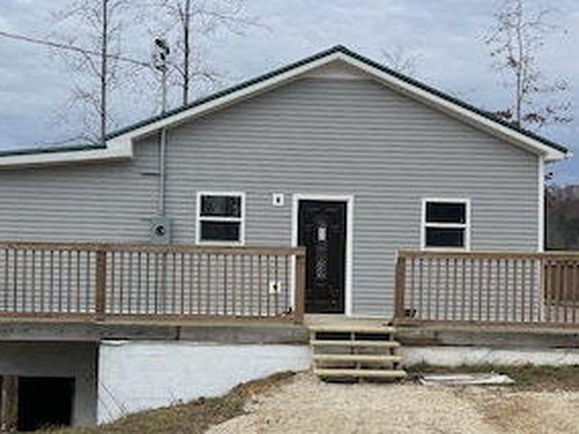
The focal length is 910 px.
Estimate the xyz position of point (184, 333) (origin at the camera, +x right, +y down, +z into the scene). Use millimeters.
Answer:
(-1312, 1450, 11286)

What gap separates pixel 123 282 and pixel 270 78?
12.6ft

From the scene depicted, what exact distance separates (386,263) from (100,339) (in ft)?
15.9

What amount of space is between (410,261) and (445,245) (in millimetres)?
1014

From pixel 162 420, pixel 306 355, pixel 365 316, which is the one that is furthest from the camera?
pixel 365 316

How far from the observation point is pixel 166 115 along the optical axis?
541 inches

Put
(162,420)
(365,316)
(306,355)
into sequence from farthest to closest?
(365,316) > (306,355) > (162,420)

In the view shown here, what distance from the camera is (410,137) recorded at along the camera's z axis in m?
14.3

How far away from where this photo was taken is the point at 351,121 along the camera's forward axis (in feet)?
46.8

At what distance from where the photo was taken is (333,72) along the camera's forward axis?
14.3 metres

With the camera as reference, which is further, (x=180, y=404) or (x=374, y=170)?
(x=374, y=170)

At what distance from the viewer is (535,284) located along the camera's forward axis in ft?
40.8

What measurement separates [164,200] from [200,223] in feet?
2.17

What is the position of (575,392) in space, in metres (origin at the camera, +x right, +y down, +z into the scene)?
(3.25, 1.99, 10.39)

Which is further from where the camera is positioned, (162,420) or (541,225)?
(541,225)

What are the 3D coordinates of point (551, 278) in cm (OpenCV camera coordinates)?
(352, 82, 1232)

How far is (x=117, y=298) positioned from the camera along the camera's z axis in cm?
1285

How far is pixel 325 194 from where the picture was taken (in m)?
14.1

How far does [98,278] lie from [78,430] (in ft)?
8.50

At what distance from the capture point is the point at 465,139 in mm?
14352

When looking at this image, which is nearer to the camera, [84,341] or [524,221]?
[84,341]

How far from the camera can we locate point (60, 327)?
11.5 m

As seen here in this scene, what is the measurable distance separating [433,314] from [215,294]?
322cm
